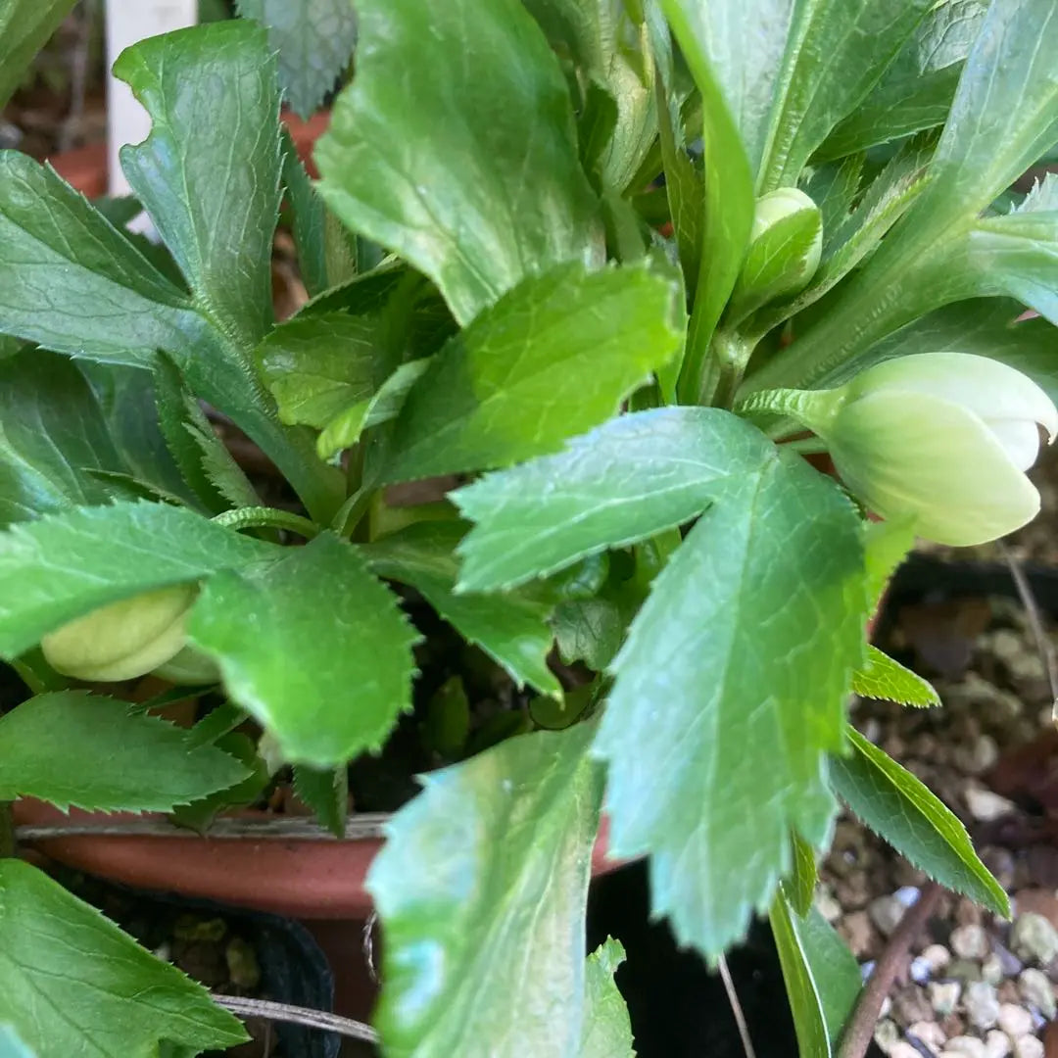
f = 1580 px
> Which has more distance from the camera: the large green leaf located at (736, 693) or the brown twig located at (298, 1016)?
brown twig
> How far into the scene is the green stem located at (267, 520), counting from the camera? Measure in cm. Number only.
33.8
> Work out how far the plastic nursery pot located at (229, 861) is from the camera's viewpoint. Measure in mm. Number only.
376
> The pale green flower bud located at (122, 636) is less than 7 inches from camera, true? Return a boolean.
False
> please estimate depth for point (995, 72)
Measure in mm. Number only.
332
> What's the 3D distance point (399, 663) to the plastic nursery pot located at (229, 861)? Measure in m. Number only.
0.127
